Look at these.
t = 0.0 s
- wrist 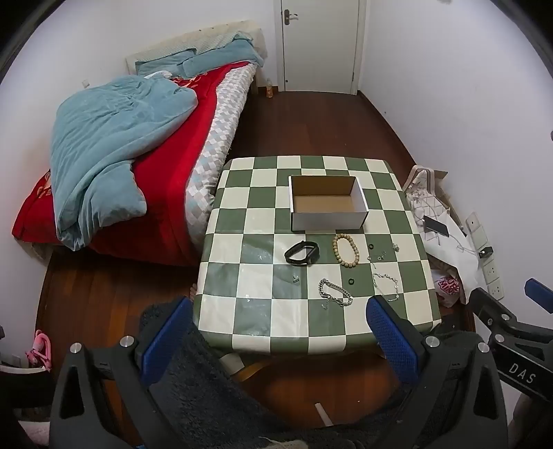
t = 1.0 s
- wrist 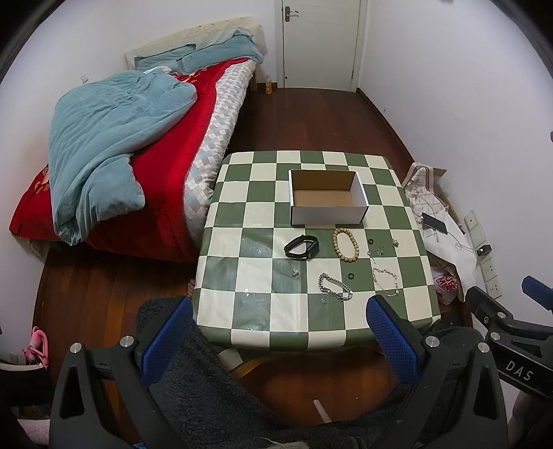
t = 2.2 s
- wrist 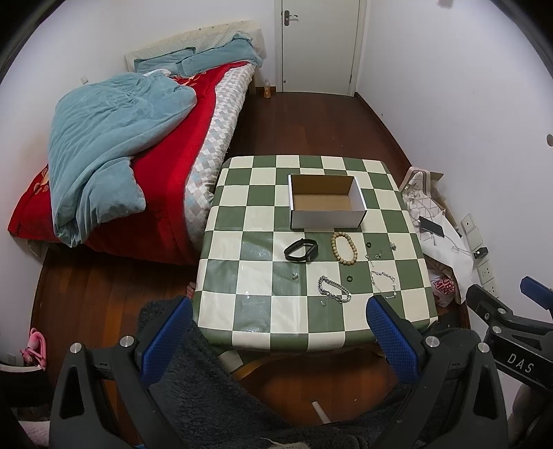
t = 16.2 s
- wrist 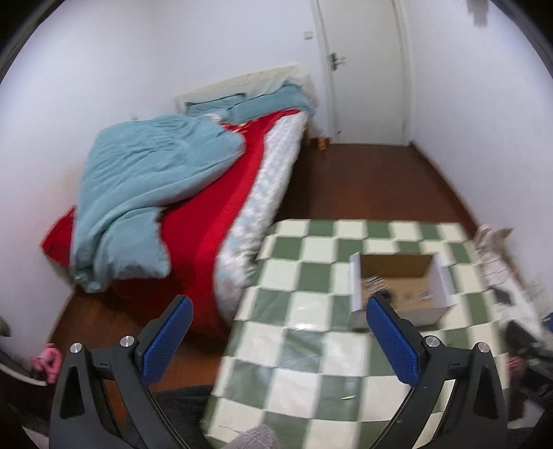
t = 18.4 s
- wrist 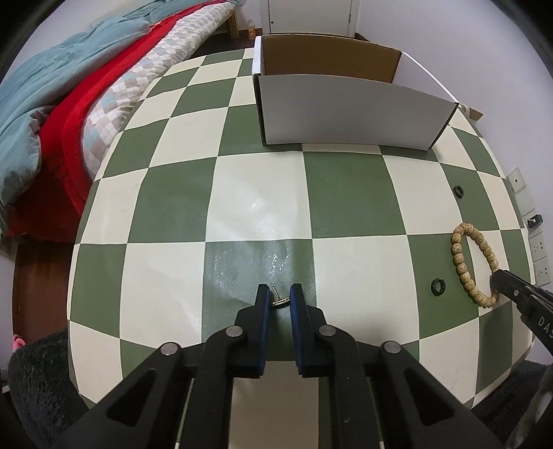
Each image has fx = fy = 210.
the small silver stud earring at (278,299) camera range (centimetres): 12.8
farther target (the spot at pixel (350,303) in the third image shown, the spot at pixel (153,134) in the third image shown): spot at pixel (153,134) in the third image shown
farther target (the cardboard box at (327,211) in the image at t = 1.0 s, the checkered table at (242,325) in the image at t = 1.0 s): cardboard box
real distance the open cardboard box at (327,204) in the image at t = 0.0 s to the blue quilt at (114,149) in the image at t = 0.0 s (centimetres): 70.9
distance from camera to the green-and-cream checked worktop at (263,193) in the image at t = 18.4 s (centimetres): 15.6
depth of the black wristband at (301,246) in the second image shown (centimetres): 47.7
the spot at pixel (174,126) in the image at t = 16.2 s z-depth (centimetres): 105.5
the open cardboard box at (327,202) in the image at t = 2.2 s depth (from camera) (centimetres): 56.1
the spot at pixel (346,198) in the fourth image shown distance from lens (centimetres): 136.6
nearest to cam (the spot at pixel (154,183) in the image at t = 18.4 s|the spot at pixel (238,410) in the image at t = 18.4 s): spot at pixel (238,410) in the image at t = 18.4 s
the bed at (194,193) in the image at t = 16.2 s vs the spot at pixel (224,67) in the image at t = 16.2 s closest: bed at (194,193) in the image at t = 16.2 s
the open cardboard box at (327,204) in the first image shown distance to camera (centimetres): 55.1
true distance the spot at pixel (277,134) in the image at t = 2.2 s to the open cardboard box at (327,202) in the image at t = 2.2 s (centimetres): 117.2
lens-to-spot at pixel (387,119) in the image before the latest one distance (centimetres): 181.0
